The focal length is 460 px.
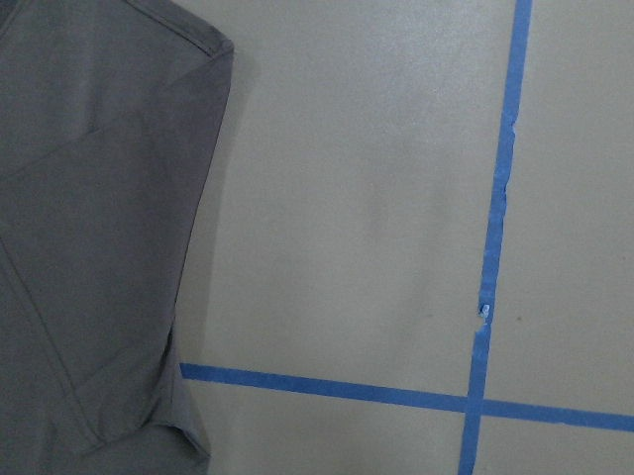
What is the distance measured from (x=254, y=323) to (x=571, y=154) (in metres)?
0.222

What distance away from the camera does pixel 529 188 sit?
0.928 feet

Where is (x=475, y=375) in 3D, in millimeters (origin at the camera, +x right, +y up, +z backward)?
(97, -86, -283)

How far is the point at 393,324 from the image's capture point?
284 mm

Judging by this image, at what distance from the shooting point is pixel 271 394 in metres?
0.285

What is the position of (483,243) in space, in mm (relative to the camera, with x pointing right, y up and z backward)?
(102, -5, -283)

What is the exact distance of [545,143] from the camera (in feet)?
0.928

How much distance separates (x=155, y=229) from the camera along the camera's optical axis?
0.284 metres

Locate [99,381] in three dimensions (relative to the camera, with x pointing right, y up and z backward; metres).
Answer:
(-0.135, -0.090, -0.283)

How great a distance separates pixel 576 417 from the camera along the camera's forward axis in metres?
0.281

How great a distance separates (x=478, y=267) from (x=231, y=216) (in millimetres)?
157

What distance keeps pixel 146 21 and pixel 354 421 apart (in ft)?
0.931

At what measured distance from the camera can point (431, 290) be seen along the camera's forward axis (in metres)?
0.284

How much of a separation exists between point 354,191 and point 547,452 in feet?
0.657

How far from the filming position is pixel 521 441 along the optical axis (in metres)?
0.281

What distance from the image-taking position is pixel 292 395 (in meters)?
0.285

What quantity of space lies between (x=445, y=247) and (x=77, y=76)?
0.834 ft

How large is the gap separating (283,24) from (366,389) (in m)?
0.234
